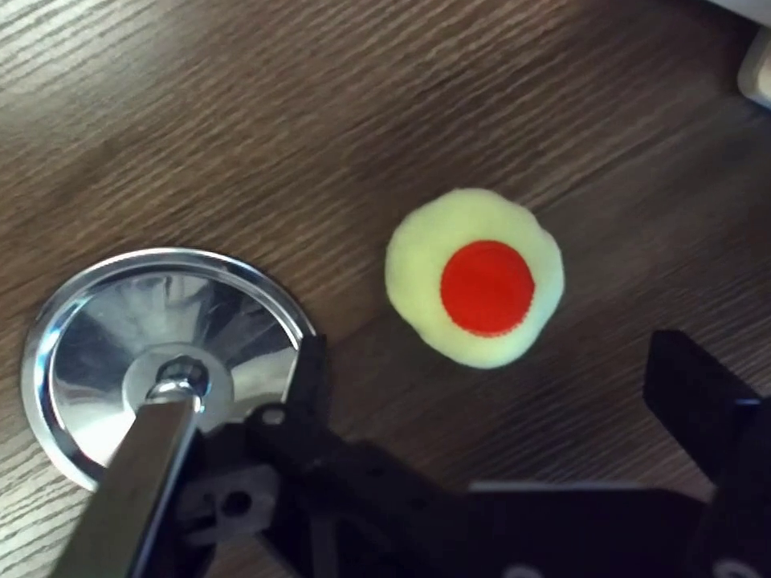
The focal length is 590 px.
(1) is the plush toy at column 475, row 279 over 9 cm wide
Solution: No
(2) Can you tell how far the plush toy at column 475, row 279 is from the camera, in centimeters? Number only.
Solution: 18.0
